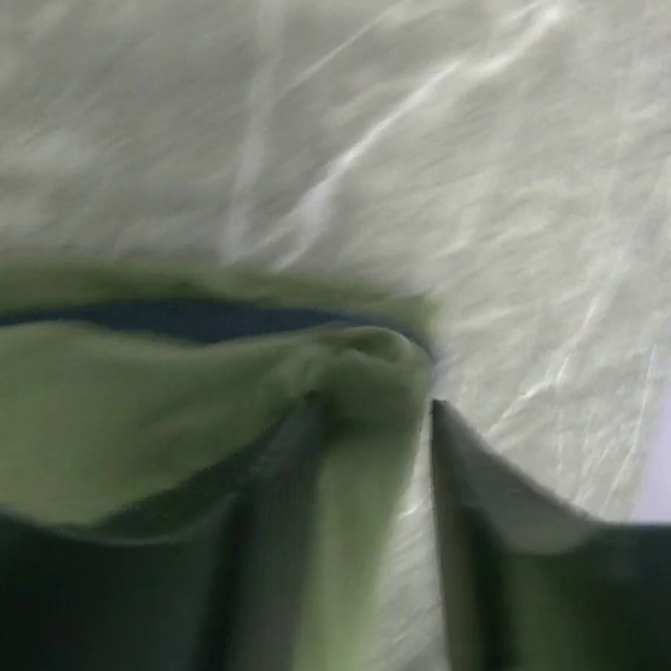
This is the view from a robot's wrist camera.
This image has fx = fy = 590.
the green cloth at pixel (56, 422) lateral offset from jaws	79 mm left.
